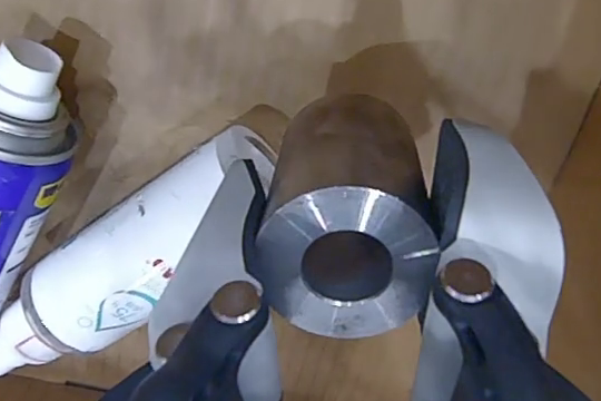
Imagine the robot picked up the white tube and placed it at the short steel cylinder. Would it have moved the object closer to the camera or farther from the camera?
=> closer
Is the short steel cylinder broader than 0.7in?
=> Yes
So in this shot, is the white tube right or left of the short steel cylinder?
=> left
